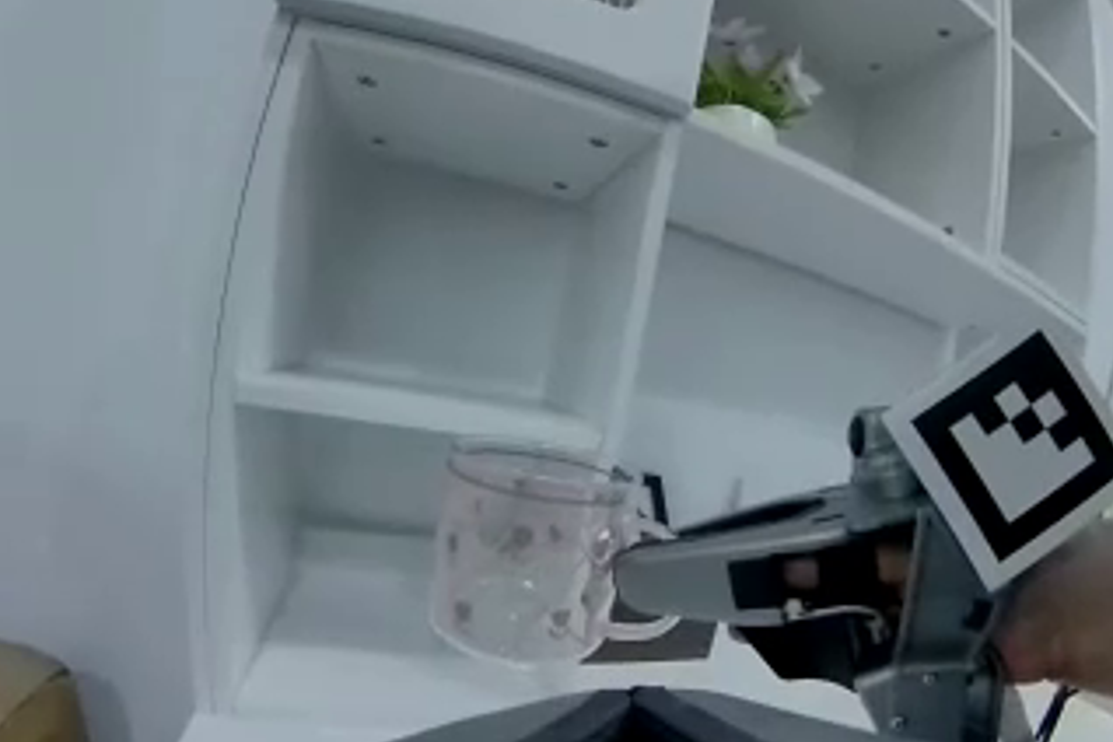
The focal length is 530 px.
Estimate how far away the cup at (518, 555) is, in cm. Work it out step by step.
Physical size ≈ 7.5 cm
Endpoints: (434, 541), (610, 572)
Apparent size = √((610 − 434)² + (572 − 541)²) = 179 px
Distance from the camera = focal length × physical size ÷ apparent size = 530 × 7.5 ÷ 179 = 22.2 cm
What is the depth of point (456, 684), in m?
0.431
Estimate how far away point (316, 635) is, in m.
0.438
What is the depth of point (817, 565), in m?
0.177
